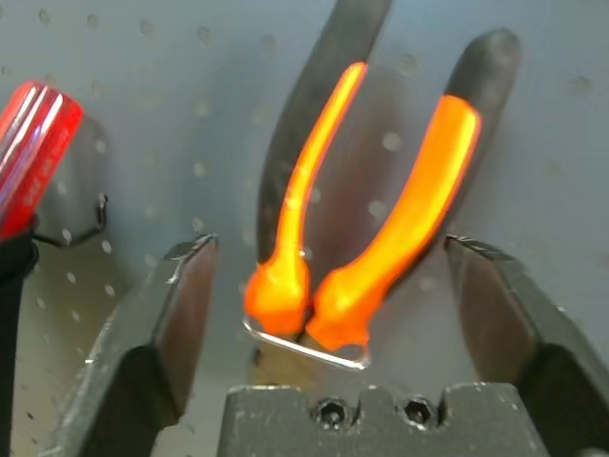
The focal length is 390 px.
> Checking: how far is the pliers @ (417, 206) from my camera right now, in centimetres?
11.7
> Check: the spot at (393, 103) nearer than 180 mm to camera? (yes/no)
yes
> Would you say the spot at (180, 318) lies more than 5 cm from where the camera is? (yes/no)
yes
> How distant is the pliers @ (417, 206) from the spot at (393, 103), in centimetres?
4.2
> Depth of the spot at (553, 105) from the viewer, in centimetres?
12.2
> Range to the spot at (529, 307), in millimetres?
85
